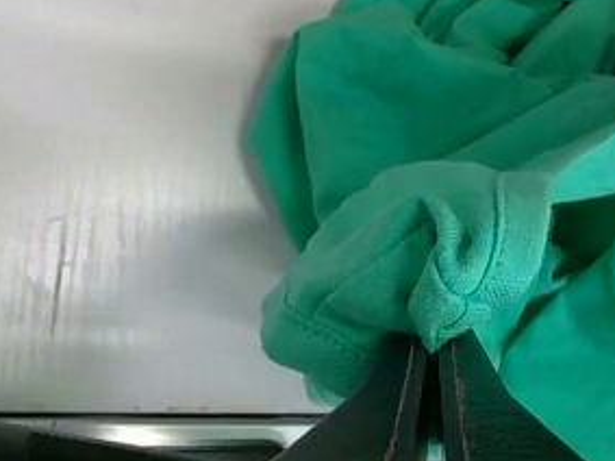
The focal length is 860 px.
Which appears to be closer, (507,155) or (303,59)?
(507,155)

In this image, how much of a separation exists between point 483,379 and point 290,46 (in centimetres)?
23.7

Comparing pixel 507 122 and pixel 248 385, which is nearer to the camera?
pixel 507 122

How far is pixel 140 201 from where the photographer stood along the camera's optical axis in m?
0.328

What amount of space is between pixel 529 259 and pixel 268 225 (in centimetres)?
22.5

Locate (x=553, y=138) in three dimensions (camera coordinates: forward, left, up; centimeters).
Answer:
(27.5, -8.1, 3.1)

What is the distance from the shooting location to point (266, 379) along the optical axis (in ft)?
1.107

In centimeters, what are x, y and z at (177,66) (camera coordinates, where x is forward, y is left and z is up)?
(33.7, 4.8, 6.2)

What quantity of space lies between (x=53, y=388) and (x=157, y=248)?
0.060 m

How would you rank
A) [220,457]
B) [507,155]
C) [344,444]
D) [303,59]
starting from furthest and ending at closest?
[303,59]
[507,155]
[220,457]
[344,444]

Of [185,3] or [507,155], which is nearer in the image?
[507,155]

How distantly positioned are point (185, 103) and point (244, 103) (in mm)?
23

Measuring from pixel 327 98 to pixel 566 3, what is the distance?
0.383 feet

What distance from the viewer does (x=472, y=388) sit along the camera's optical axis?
10.6 cm

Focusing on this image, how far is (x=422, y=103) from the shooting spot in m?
0.313

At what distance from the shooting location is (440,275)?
0.121m

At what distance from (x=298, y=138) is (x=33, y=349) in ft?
0.394

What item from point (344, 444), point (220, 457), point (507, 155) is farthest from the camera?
point (507, 155)

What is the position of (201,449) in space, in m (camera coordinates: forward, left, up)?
(0.202, 0.024, -0.050)

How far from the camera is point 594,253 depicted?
0.308 metres

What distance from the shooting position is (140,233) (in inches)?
12.85

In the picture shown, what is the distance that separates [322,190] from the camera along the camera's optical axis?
0.309 metres

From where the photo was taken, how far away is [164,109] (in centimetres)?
33.4
